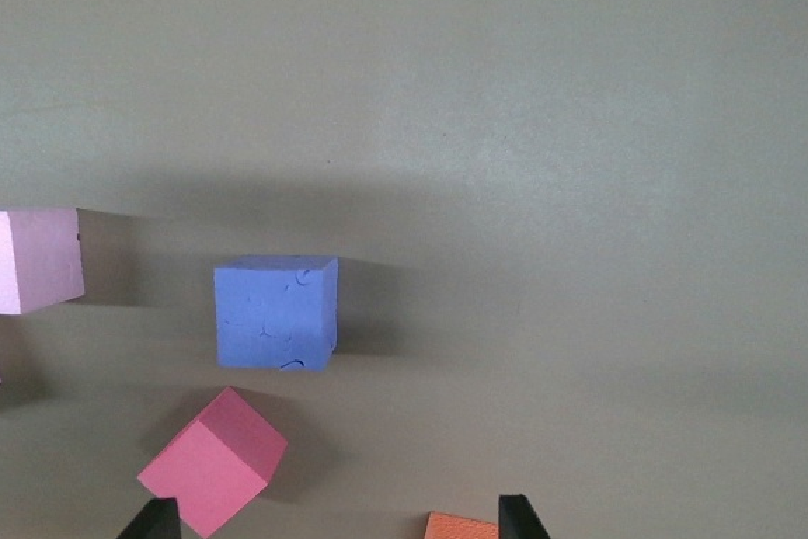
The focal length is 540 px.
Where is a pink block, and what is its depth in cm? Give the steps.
Location: (222, 459)
Edges: (183, 430), (252, 499)
Apparent size = sqrt((252 - 183)**2 + (499 - 430)**2) = 98 px
True size ~ 6.0 cm
Distance = focal length * true size / apparent size = 540 * 6.0 / 98 = 33.1 cm
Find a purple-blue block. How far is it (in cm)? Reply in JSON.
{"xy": [275, 298], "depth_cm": 30.6}
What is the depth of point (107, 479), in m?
0.404
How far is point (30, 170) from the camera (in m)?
0.356
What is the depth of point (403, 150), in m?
0.341
